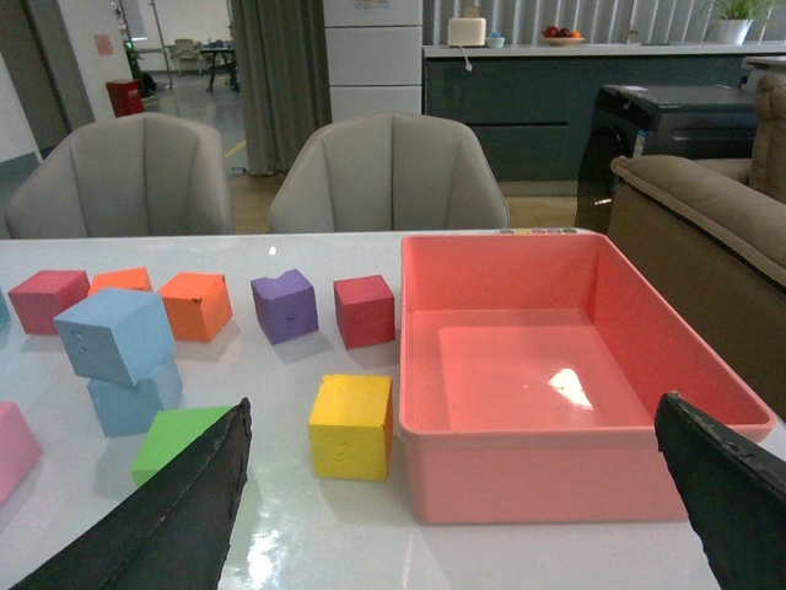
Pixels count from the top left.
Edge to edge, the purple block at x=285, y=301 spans 7.0 centimetres.
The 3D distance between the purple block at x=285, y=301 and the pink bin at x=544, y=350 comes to 30.0 centimetres.
